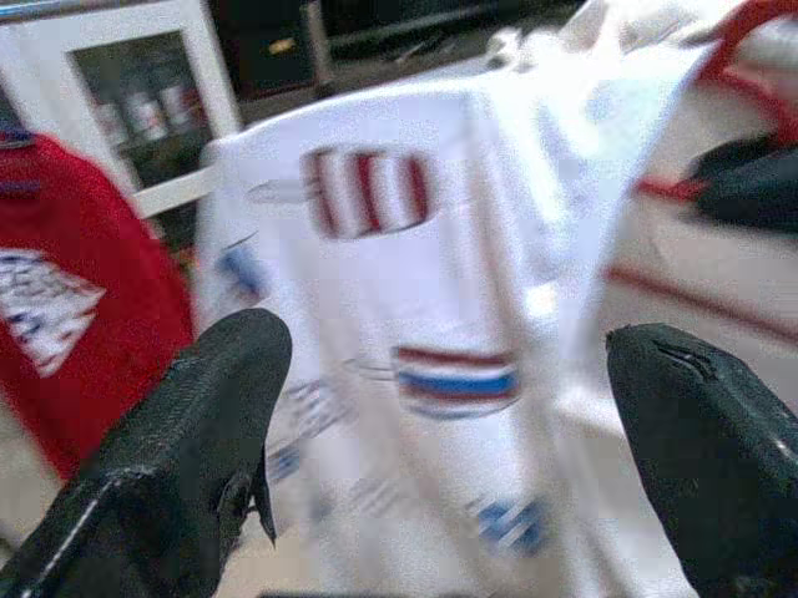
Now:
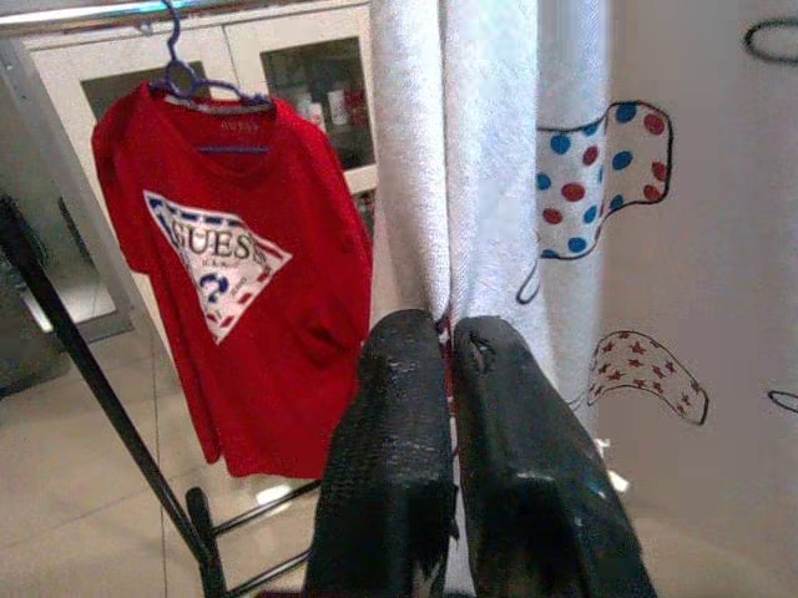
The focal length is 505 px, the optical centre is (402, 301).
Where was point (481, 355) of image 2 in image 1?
on the gripper
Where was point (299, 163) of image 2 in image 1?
[84, 200]
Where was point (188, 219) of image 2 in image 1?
out of view
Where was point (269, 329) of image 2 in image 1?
[99, 363]
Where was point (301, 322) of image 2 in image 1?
[129, 353]
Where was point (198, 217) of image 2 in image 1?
out of view
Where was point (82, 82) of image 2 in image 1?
out of view
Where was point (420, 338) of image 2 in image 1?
on the gripper
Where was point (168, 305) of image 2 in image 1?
out of view
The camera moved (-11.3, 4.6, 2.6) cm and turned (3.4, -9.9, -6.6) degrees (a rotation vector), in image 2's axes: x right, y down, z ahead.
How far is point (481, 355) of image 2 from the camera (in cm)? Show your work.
Match in image 1: it moves with the camera, so can't triangulate
Depth ≈ 7.8 cm
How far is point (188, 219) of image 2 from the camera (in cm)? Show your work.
Match in image 1: out of view, so can't triangulate
Depth ≈ 65.7 cm
